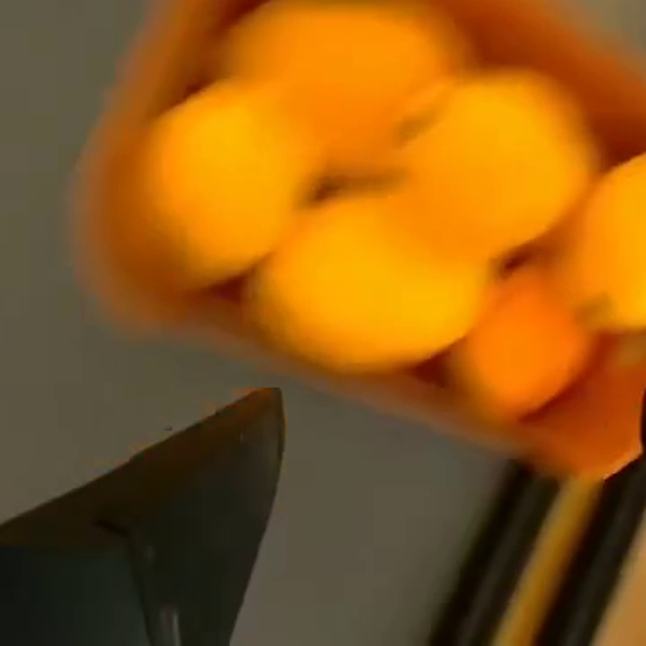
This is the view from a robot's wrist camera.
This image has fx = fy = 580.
From the camera's view, to which side is the gripper displaced from the orange fruit located at (643, 244), left or right? Return JSON.
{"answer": "left"}
To correct an aim that landed on the yellow lemon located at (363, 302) when the orange fruit located at (643, 244) was the target, which way in the image should it move, right or left? Return JSON.
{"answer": "right"}
